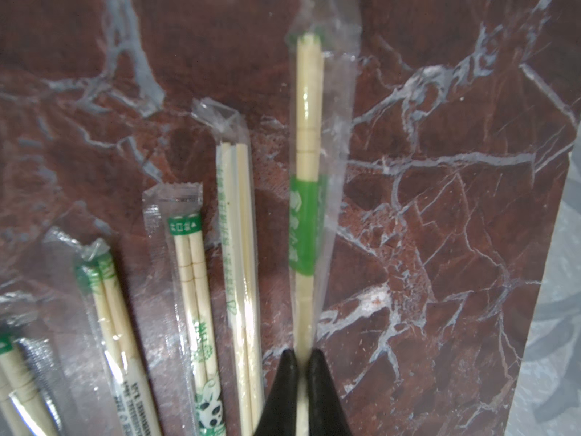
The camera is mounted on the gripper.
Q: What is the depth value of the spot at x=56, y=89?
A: about 0.079 m
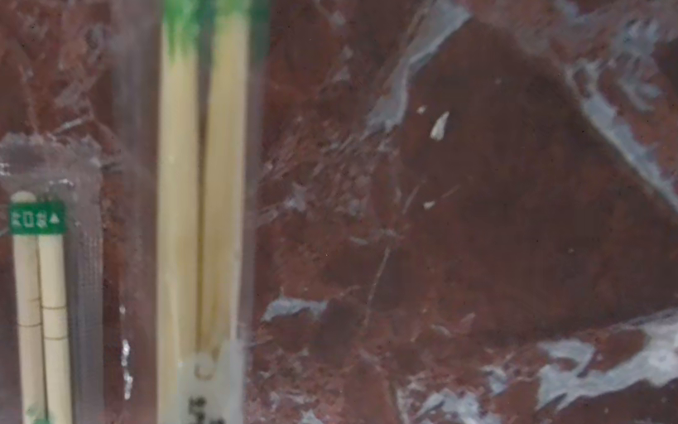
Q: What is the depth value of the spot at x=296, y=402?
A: about 0.130 m
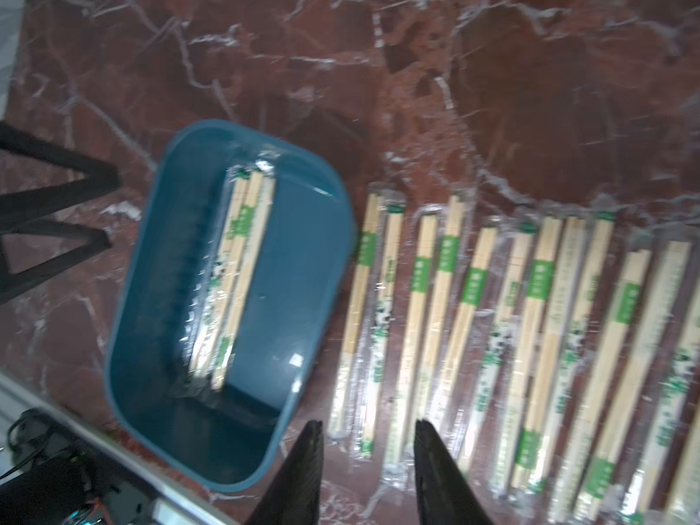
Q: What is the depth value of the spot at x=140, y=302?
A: about 0.258 m
